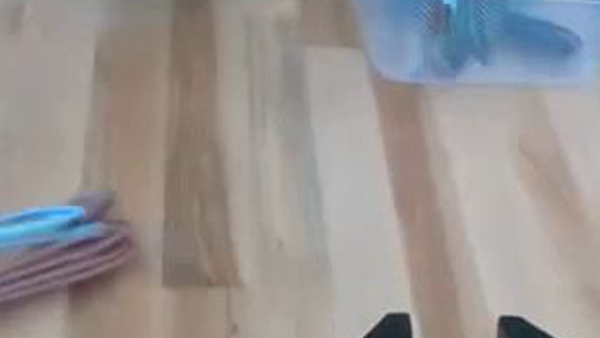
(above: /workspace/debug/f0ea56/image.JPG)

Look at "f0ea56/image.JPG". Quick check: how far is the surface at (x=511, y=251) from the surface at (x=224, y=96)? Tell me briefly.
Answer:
About 7.9 inches apart.
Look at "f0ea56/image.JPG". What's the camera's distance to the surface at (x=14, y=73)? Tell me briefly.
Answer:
15.8 inches.
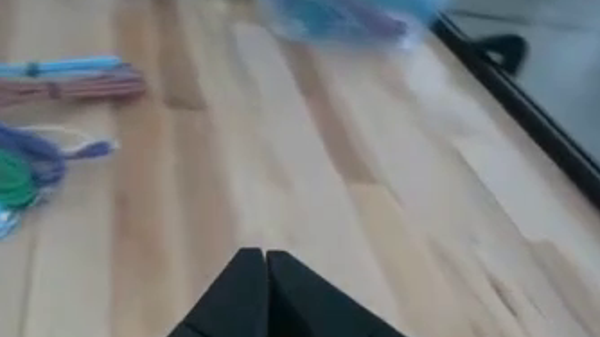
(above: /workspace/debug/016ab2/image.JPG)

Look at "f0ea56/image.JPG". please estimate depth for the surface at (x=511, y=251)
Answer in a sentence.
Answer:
I'd say 14.3 inches.
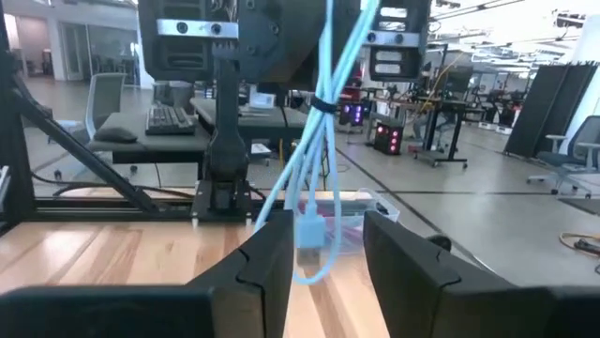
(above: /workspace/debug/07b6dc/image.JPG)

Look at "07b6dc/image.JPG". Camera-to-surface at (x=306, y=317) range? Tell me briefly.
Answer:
About 16.0 inches.
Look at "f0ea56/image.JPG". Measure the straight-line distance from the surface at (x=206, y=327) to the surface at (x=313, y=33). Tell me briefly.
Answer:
Somewhere around 9.0 inches.
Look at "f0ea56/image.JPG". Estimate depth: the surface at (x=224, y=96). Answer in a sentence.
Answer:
The depth is 16.2 inches.
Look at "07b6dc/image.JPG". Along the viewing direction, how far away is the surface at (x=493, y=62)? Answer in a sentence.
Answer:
It's 213.1 inches away.
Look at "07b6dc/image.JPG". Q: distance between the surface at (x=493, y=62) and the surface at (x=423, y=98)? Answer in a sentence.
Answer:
I'd say 74.2 inches.
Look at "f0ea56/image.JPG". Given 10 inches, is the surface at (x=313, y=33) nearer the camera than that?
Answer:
No
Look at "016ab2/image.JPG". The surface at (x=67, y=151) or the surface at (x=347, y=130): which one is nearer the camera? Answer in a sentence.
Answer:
Pretty sure it's the surface at (x=67, y=151).
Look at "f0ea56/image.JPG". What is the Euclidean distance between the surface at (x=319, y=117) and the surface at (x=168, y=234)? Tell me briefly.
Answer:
Just about 4.9 inches.
